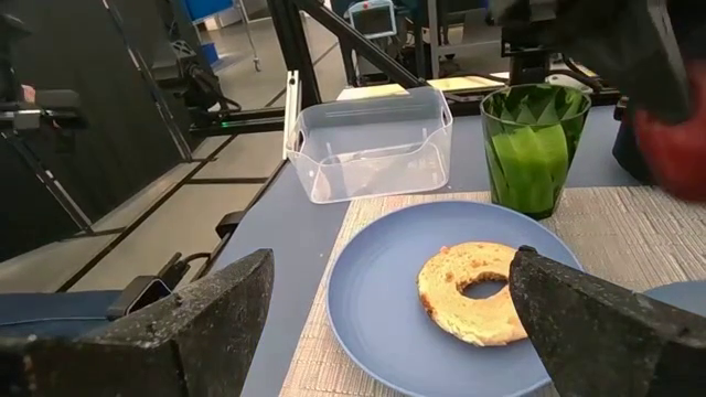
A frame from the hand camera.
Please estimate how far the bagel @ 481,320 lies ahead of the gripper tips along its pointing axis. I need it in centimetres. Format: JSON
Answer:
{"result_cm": 10.4}
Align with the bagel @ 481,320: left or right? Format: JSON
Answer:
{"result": "right"}
